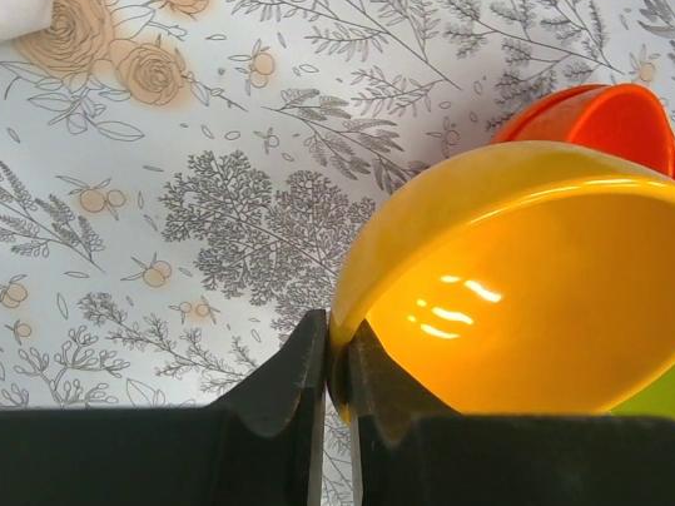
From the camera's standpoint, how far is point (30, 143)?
22.6 cm

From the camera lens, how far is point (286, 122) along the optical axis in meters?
0.248

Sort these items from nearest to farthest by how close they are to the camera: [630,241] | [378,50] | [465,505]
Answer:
[465,505], [630,241], [378,50]

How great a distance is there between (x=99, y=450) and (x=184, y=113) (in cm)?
22.7

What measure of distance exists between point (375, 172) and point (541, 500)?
0.242m

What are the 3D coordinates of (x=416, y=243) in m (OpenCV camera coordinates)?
(0.017, -0.002, 0.106)

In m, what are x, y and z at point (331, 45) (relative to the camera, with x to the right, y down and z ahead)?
(-0.003, -0.102, 0.243)

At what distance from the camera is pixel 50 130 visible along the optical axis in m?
0.226

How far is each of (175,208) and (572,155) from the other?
191 mm

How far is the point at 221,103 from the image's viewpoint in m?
0.239

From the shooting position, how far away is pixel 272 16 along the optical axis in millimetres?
234

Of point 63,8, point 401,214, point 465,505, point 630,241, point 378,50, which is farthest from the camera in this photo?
point 378,50

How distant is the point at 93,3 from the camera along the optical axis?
8.55 inches

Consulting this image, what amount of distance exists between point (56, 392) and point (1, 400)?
27mm

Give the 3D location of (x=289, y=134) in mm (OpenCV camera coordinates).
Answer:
(-24, -60, 250)

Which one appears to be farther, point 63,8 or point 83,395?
point 83,395

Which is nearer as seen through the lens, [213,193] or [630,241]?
[630,241]

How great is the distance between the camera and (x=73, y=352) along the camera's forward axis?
0.836 ft

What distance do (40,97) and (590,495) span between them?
0.258 metres

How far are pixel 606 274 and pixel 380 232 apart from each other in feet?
0.280

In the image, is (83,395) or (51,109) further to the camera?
(83,395)

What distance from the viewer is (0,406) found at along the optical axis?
254 millimetres

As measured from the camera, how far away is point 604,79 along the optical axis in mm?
278
